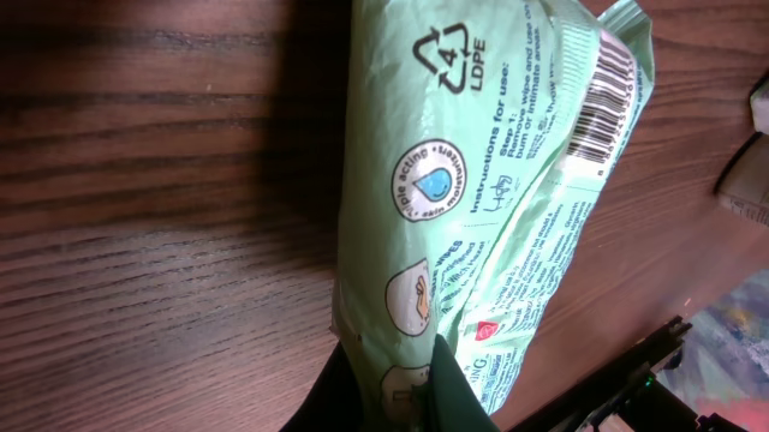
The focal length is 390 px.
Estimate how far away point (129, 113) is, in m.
0.066
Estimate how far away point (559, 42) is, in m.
0.066
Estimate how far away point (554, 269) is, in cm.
9.3
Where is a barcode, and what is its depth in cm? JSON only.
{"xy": [604, 114], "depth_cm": 8.3}
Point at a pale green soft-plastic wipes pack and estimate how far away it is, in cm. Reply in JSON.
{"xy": [500, 84], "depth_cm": 5.8}
